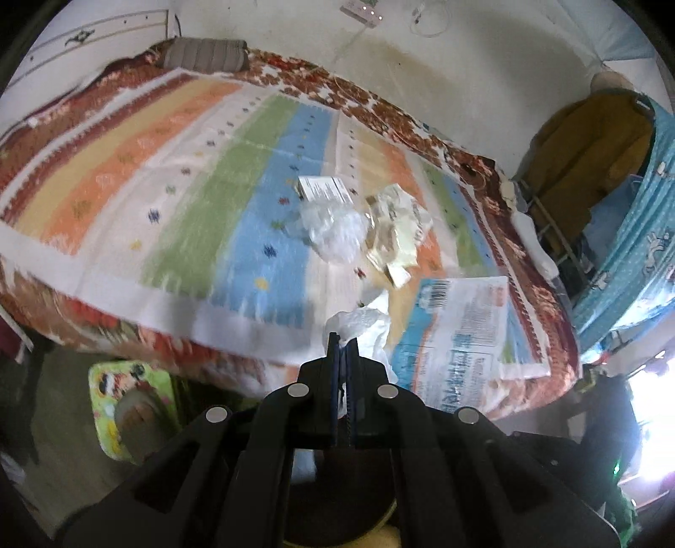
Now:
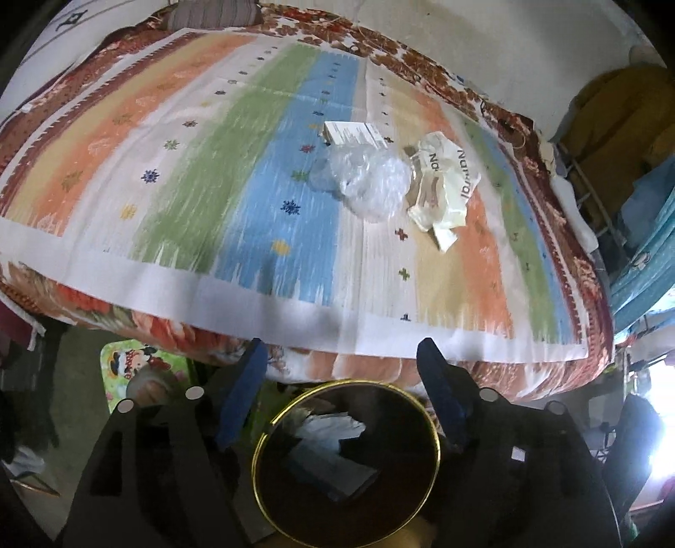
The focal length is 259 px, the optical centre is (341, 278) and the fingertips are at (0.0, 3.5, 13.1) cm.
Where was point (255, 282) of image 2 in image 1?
[242, 309]
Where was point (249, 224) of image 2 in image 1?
[237, 264]
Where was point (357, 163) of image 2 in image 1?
[324, 216]
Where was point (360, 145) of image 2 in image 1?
[327, 201]
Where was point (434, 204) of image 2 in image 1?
[389, 247]
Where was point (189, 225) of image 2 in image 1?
[188, 261]
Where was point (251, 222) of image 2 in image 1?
[238, 263]
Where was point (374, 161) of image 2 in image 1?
[337, 214]
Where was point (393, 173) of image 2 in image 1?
[352, 224]
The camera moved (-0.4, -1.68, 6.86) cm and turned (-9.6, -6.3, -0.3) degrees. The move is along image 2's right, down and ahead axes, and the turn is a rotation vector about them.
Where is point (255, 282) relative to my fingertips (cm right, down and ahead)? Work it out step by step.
Match in image 1: (242, 309)
Lens distortion: too large to triangulate
Depth by eye ≈ 23.8 cm
Right of the camera ≈ -8.2 cm
Down from the camera ≈ 0.3 cm
From the fingertips = (right, down, depth) − fingertips = (-8.2, 0.3, 23.8) − (0.0, 3.5, 13.1) = (-8.2, -3.2, 10.7) cm
Between the fingers? no
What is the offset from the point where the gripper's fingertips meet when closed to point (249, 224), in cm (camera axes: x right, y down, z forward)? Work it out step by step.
Match in image 1: (237, 264)
Lens distortion: too large to triangulate
Depth by eye ≈ 25.9 cm
Right of the camera ≈ -9.8 cm
Down from the camera ≈ -5.8 cm
From the fingertips = (right, down, depth) − fingertips = (-9.8, -5.8, 25.9) − (0.0, 3.5, 13.1) = (-9.8, -9.3, 12.8) cm
Between the fingers? no
